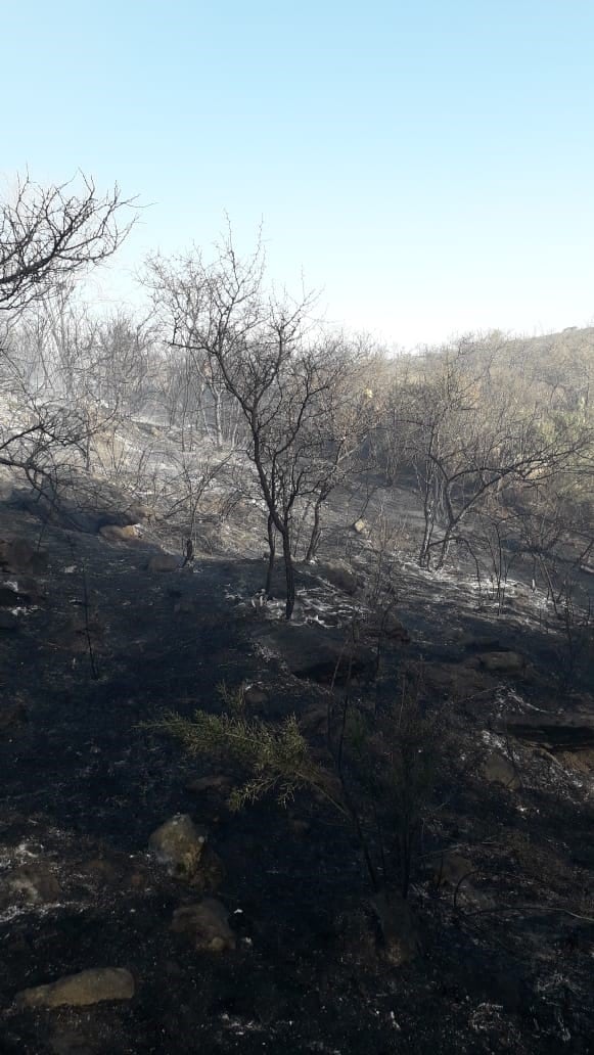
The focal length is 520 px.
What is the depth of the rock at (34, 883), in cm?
295.1
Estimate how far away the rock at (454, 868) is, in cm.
343.4
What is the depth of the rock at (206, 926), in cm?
280.5
